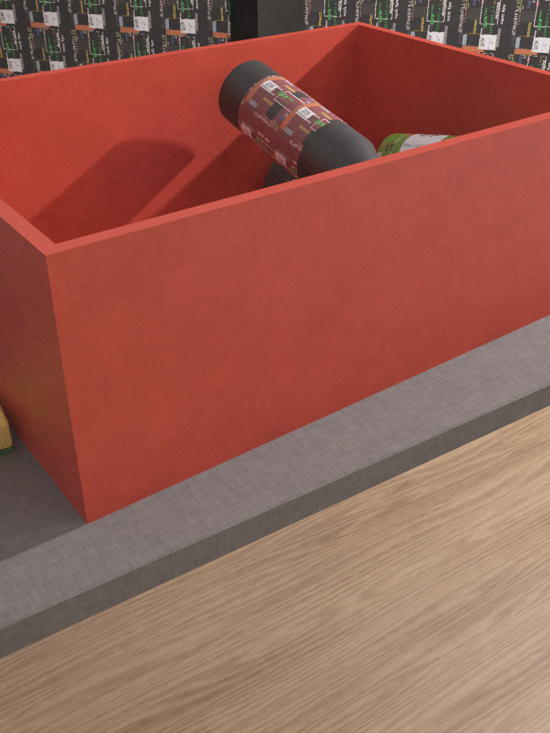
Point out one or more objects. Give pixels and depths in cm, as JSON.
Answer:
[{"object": "bottle", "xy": [289, 122], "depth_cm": 88.3}]

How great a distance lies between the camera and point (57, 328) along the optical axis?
0.540 meters

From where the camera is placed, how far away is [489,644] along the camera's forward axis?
1.531m

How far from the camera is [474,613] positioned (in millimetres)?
1590

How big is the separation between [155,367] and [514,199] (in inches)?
14.81

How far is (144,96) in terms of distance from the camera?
934 millimetres

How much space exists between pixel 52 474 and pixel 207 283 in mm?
204

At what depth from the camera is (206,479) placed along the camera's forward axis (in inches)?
26.60

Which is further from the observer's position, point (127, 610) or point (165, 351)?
point (127, 610)

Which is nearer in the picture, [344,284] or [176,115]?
[344,284]

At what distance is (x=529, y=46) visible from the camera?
3.455m

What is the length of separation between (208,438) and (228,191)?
47.9 centimetres

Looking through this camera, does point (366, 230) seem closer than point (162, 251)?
No

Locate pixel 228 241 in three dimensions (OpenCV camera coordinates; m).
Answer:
(-0.033, -0.087, 0.592)

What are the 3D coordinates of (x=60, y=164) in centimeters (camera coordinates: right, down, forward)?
(-22.9, -21.6, 91.1)

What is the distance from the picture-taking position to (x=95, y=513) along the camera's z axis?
2.076 ft

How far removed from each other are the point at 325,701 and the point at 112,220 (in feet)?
2.961

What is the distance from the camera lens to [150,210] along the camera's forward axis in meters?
1.004
